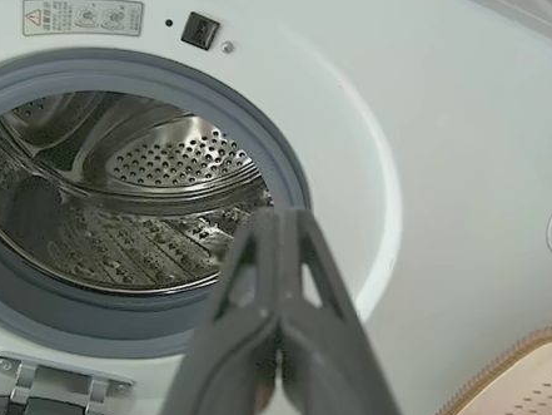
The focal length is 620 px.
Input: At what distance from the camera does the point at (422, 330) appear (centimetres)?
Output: 62.6 centimetres
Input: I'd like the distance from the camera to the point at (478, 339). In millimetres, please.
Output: 644 millimetres
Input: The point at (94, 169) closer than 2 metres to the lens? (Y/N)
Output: Y
